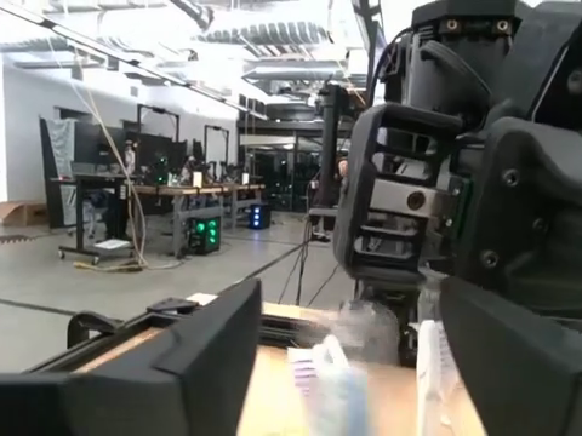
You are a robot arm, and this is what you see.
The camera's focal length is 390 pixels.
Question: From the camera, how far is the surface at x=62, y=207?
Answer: Measured from the camera, the surface at x=62, y=207 is 5524 millimeters away.

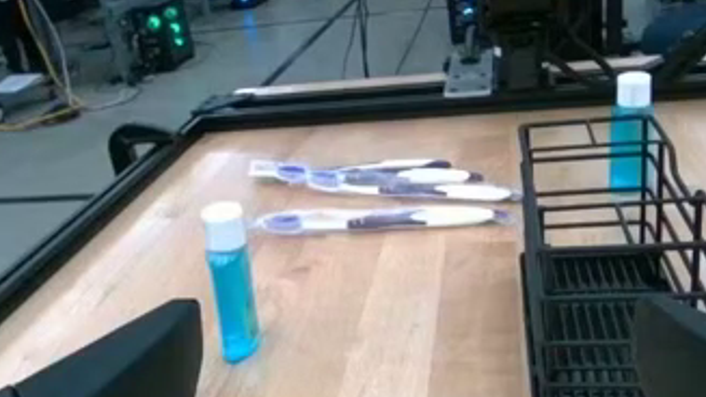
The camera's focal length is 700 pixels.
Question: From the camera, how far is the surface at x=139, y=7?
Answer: Measured from the camera, the surface at x=139, y=7 is 4551 millimeters away.

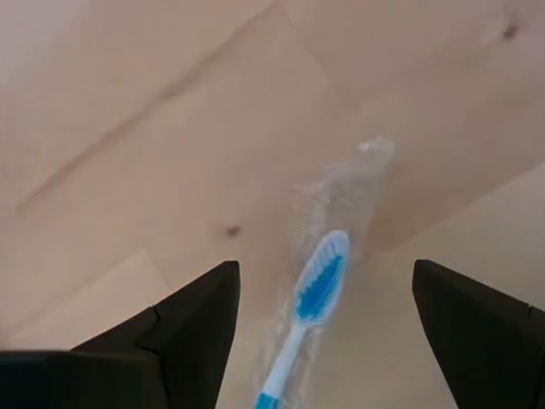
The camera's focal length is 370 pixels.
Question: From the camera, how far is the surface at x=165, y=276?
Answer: Measured from the camera, the surface at x=165, y=276 is 149 millimeters away.

